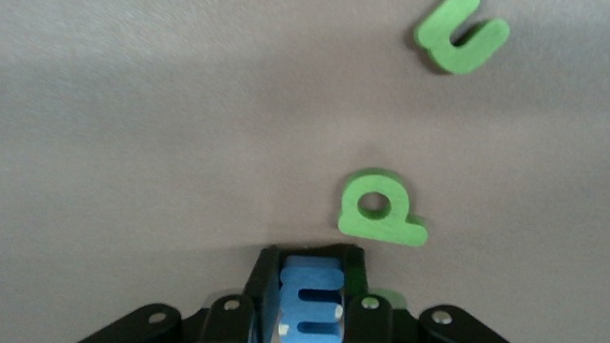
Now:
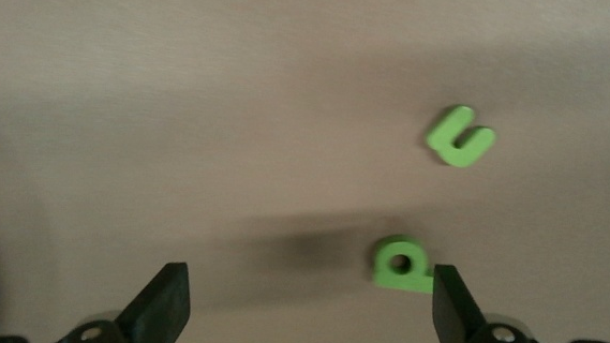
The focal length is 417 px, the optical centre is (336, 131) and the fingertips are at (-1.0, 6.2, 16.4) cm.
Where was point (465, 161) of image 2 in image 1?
[466, 65]
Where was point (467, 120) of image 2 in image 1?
[472, 6]
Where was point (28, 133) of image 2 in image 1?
out of view
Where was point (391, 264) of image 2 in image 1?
[363, 205]
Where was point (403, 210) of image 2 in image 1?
[380, 134]
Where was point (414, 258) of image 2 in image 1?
[392, 198]
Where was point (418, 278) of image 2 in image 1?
[396, 224]
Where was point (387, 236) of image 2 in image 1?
[359, 169]
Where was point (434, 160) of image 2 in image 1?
[424, 62]
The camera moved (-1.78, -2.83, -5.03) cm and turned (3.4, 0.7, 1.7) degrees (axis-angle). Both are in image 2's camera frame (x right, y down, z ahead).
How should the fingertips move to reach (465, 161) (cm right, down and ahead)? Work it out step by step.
Same point in image 1: (466, 65)
Lens distortion: small
With the camera's turn undone = (466, 65) rotated by (-3.4, -0.7, -1.7) degrees = (458, 87)
Shift in y = 87 - 161 = -74 px
Pixels from centre = 87 - 131 = -44 px
Depth = (focal length · move down - pixels from centre · move ahead) / shift = (417 · (-2.83) - (-44) · (-5.03)) / (-74) = (-1180.11 - 221.32) / (-74) = -1401.43 / (-74) = 18.9 cm
Right of the camera = (x - centre x) · depth / focal length = (465 - 336) · 18.9 / 417 = 5.8 cm
Down from the camera = (y - centre y) · depth / focal length = (161 - 131) · 18.9 / 417 = 1.4 cm
Offset = (right, down, depth) - fingertips = (5.8, 1.4, 18.9) - (-1.0, 6.2, 16.4) = (6.8, -4.8, 2.5) cm
Between the fingers? no
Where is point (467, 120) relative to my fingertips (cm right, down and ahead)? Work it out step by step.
Same point in image 1: (472, 6)
Lens distortion: small
With the camera's turn undone = (472, 6) rotated by (-3.4, -0.7, -1.7) degrees = (461, 29)
Shift in y = 29 - 120 = -91 px
Pixels from centre = 29 - 131 = -102 px
Depth = (focal length · move down - pixels from centre · move ahead) / shift = (417 · (-2.83) - (-102) · (-5.03)) / (-91) = (-1180.11 - 513.06) / (-91) = -1693.17 / (-91) = 18.6 cm
Right of the camera = (x - centre x) · depth / focal length = (467 - 336) · 18.6 / 417 = 5.8 cm
Down from the camera = (y - centre y) · depth / focal length = (120 - 131) · 18.6 / 417 = -0.5 cm
Offset = (right, down, depth) - fingertips = (5.8, -0.5, 18.6) - (-1.0, 6.2, 16.4) = (6.8, -6.7, 2.2) cm
Between the fingers? no
